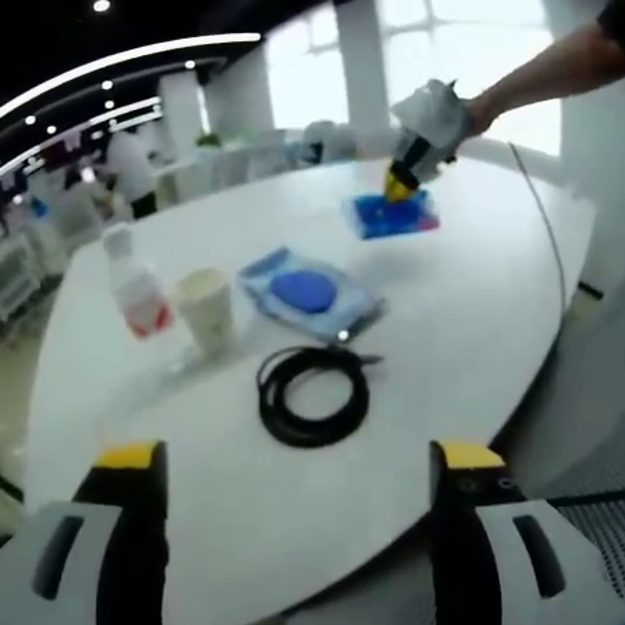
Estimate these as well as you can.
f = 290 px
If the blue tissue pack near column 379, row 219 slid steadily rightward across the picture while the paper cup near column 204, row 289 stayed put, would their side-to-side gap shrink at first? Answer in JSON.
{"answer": "no"}
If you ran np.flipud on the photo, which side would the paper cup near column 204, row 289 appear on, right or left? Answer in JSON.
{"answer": "left"}
